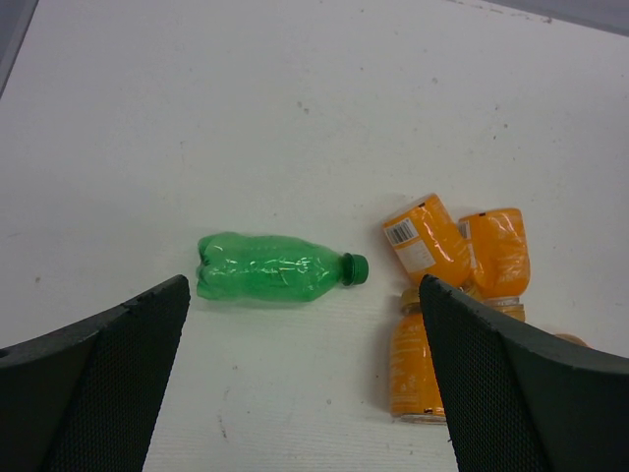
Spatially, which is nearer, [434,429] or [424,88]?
[434,429]

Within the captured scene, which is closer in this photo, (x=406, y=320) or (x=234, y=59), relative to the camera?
(x=406, y=320)

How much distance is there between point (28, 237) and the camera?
34.6 centimetres

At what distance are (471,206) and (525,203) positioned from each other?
0.247 ft

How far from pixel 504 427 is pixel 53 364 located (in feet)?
0.306

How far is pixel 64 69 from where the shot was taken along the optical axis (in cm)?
39.7

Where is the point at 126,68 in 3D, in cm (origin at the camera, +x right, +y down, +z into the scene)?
(-21.1, -18.5, 41.0)

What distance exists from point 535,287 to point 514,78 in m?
0.287

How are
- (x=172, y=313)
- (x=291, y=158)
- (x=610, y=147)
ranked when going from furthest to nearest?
(x=610, y=147) > (x=291, y=158) > (x=172, y=313)

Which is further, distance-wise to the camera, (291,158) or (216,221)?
(291,158)

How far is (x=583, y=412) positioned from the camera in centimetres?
6.0

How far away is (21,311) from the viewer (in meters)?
0.328

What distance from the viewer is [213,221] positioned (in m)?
0.382

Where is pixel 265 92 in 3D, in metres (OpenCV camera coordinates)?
(-0.063, -0.166, 0.435)

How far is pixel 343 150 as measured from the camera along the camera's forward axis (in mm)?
433

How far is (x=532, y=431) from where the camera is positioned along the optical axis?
0.242ft

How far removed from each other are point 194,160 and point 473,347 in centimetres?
36.0

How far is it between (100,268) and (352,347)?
0.247 m

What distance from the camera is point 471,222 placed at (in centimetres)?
39.5

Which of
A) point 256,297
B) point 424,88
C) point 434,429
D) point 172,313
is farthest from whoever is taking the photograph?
point 424,88

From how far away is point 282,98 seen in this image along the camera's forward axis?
1.433ft

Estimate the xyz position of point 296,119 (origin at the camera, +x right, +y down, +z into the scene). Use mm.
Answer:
(-28, -135, 433)

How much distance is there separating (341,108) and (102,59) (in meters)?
0.266
